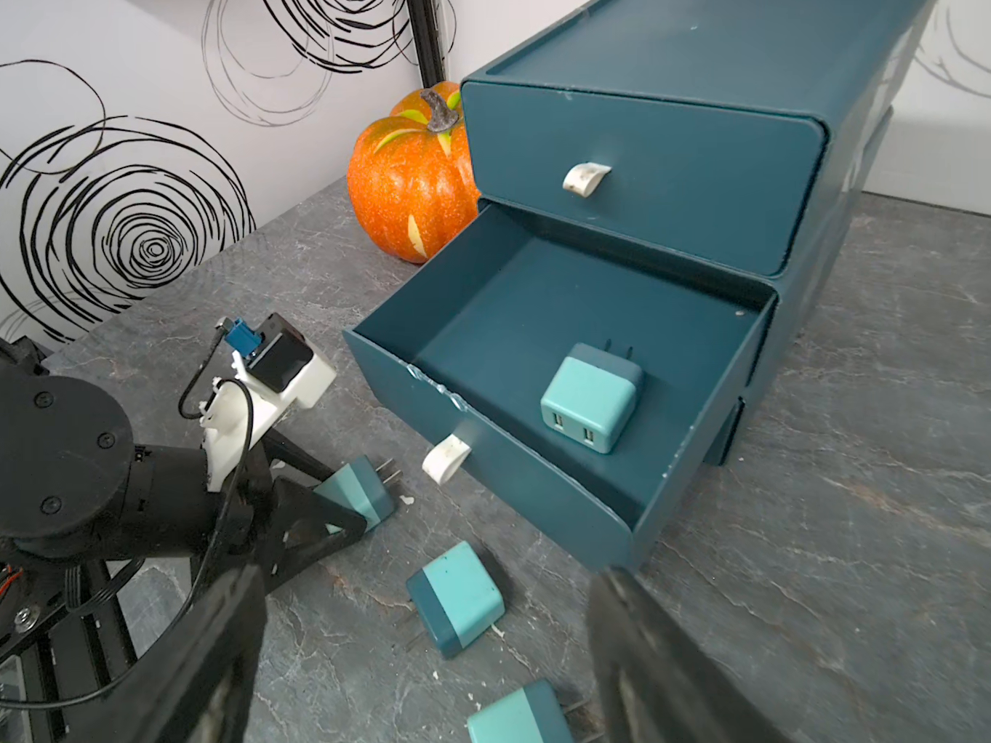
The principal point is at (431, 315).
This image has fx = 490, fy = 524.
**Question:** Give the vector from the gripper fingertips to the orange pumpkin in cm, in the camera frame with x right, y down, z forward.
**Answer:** (-1.2, -16.2, 37.8)

